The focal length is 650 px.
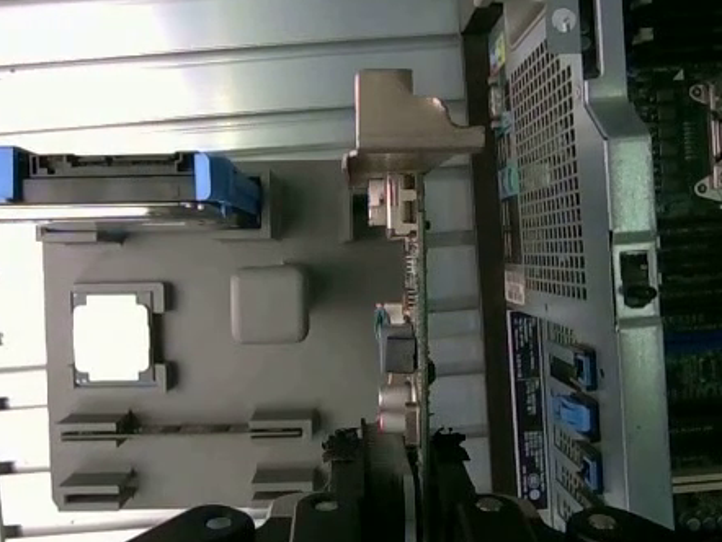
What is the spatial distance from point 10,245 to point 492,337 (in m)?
0.293

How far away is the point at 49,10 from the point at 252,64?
0.416 ft

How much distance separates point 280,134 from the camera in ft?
1.265

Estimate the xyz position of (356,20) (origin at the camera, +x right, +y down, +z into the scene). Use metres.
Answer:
(-0.002, -0.150, 0.383)

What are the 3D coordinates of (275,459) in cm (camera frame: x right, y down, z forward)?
(-5.1, 11.3, 38.4)

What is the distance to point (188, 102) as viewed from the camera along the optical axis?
385 mm

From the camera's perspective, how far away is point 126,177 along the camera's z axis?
233mm

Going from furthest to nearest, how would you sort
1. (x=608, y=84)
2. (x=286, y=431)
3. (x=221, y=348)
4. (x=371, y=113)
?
(x=221, y=348) > (x=286, y=431) > (x=608, y=84) > (x=371, y=113)

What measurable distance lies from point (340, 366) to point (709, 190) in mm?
238

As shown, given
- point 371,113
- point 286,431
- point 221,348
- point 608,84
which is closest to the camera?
point 371,113

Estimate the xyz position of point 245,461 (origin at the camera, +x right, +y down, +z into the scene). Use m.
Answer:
(-0.069, 0.114, 0.384)

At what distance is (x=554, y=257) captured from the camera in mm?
284

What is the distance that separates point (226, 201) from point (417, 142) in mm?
128

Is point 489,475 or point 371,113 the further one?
point 489,475

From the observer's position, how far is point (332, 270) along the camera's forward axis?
1.261 ft

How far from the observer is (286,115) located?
38.5 cm

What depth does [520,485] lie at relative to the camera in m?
0.376

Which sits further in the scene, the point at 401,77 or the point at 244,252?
the point at 244,252

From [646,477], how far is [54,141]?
14.19 inches

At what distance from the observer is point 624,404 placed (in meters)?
0.224

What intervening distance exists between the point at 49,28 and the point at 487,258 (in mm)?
295

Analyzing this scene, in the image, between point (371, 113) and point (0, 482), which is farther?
point (0, 482)

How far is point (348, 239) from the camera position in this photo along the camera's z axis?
0.344 meters
